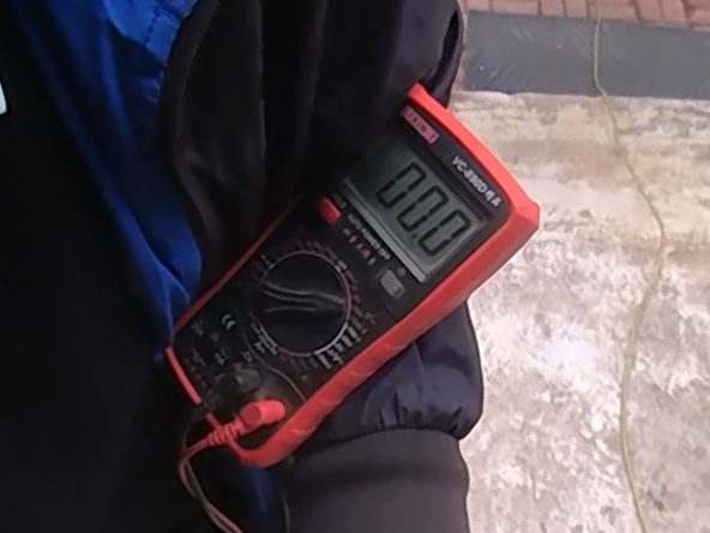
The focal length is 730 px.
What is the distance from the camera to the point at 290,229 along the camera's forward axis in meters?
0.344

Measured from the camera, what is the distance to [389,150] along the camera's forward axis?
0.332m

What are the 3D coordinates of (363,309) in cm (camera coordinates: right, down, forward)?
(0.4, 1.9, 33.0)

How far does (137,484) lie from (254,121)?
204 mm

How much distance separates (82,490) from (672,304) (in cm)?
153.8

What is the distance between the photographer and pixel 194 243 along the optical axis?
0.282 m

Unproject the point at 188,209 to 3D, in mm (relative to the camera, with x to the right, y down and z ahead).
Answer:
(-60, -21, 264)

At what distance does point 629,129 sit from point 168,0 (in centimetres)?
238.0

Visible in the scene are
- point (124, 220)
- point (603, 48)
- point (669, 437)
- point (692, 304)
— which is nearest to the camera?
point (124, 220)

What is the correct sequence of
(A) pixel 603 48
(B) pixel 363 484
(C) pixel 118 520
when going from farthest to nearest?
1. (A) pixel 603 48
2. (C) pixel 118 520
3. (B) pixel 363 484

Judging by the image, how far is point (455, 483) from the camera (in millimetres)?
347

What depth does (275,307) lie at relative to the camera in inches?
13.35

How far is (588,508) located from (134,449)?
126.0 centimetres

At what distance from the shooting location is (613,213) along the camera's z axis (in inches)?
74.38

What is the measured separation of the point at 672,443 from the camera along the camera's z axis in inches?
57.97

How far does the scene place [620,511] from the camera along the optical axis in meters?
1.410

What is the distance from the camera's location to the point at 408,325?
32.4 centimetres

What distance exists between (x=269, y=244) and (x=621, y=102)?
92.43 inches

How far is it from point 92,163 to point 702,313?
1638 mm

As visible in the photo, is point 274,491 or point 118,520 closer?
point 118,520

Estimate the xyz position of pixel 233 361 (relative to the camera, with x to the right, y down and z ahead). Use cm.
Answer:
(-5.9, 4.6, 35.2)

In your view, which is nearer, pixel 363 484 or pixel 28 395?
pixel 28 395

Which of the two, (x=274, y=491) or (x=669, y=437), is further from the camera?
(x=669, y=437)
